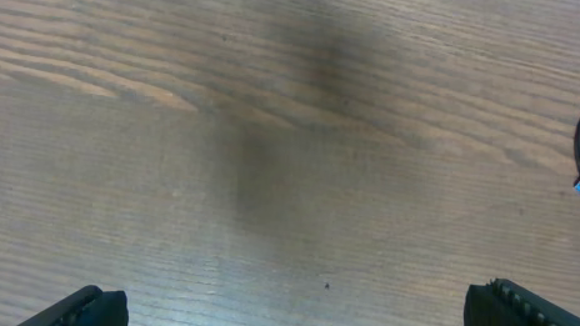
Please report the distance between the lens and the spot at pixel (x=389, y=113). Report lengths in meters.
0.316 m

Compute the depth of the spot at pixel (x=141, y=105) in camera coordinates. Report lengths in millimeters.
302 mm

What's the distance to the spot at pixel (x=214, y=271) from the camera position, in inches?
10.9 in

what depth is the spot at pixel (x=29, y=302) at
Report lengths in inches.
10.4 in

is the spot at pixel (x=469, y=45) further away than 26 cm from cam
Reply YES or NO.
YES

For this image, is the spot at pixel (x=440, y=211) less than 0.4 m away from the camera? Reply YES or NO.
YES

